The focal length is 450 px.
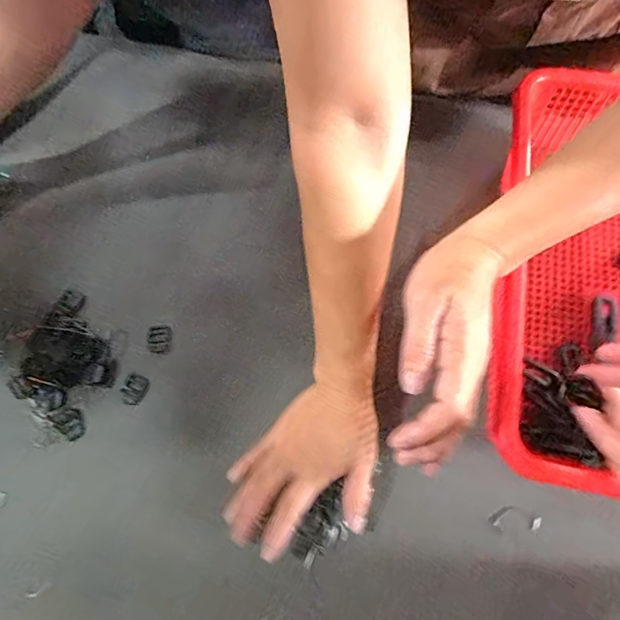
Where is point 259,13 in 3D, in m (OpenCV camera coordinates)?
(-0.057, -0.333, 0.506)

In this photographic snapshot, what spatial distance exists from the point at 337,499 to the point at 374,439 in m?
0.067

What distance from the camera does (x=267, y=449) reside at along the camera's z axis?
1.293ft

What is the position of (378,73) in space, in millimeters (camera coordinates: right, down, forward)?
(40, -139, 266)

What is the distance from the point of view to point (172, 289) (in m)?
0.491

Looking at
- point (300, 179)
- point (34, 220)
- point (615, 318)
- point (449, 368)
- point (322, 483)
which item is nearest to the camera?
point (449, 368)

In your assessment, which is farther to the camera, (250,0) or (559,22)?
(250,0)

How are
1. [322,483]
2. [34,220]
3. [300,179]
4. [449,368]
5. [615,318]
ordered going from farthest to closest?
[34,220] > [615,318] > [322,483] > [300,179] > [449,368]

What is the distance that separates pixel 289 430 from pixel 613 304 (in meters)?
0.333

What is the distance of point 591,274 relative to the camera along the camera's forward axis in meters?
0.457

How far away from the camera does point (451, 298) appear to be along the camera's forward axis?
0.268 m

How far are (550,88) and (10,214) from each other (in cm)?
56.5

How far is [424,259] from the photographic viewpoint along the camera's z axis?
0.964 ft

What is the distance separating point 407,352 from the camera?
0.275 meters

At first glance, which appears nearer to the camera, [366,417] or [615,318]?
[366,417]

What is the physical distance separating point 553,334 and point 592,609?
230mm

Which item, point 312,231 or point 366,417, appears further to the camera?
point 366,417

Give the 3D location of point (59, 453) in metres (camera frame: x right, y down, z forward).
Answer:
(-0.232, 0.133, 0.411)

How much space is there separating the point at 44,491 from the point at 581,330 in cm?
52.0

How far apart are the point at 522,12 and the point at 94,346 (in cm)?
50.3

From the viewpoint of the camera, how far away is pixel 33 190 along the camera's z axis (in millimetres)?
507

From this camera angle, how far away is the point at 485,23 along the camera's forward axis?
1.366 ft

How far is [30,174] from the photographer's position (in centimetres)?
51.0
